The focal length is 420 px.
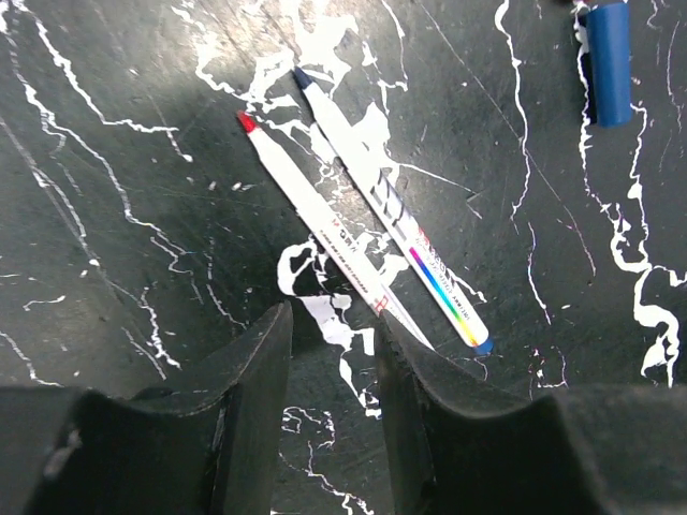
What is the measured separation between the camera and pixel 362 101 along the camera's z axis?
14.1 cm

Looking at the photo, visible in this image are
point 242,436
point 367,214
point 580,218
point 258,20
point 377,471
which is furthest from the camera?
point 377,471

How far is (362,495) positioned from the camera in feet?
0.675

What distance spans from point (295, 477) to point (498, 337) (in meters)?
0.113

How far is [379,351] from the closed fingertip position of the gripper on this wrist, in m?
0.027

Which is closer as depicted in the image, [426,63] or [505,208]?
[426,63]

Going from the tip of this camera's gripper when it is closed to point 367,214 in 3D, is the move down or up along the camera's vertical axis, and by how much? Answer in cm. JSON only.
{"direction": "up", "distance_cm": 3.6}

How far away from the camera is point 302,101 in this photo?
0.137m

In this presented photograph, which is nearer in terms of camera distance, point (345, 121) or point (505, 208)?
point (345, 121)

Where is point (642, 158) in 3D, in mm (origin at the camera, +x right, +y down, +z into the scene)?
(128, -43, 173)

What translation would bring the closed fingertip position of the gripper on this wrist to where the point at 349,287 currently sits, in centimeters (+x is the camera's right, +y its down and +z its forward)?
(0.7, -0.9, 1.5)

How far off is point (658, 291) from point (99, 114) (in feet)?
0.812

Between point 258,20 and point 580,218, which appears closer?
point 258,20

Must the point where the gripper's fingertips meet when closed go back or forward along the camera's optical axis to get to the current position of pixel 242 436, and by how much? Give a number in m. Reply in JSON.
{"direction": "back", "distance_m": 0.072}

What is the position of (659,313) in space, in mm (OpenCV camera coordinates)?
(161, 27, 208)

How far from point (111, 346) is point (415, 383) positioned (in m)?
0.120

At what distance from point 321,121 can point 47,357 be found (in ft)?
0.414

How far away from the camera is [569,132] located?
0.162 metres

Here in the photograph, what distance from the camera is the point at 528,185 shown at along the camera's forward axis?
0.545ft

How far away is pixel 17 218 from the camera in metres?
0.130

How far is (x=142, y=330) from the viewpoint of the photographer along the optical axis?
0.152m

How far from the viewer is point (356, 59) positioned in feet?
0.446

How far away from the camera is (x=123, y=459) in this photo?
0.043m

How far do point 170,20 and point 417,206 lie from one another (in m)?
0.100

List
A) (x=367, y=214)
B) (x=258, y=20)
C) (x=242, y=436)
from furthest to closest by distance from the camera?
1. (x=367, y=214)
2. (x=258, y=20)
3. (x=242, y=436)

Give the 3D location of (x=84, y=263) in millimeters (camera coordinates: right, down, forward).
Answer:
(-84, 1, 139)

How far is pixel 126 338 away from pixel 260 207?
0.068m
